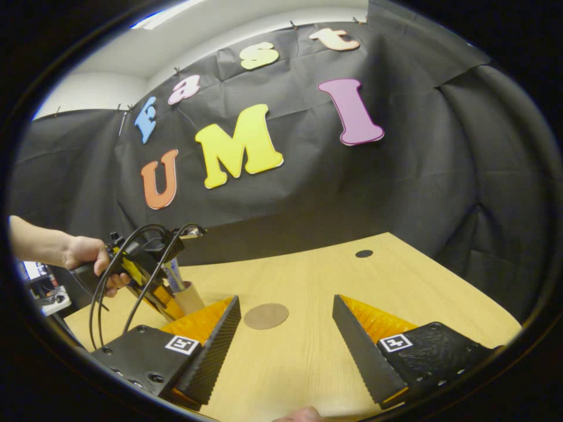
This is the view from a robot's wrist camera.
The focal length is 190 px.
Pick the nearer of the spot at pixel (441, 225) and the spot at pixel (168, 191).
The spot at pixel (441, 225)
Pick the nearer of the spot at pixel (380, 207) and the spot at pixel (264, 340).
The spot at pixel (264, 340)
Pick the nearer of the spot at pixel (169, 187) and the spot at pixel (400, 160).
The spot at pixel (400, 160)
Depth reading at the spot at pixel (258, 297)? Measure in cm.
41.5 centimetres
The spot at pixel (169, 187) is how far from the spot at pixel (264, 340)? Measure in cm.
87.9 centimetres
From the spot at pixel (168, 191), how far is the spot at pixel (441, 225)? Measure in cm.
117.8 centimetres
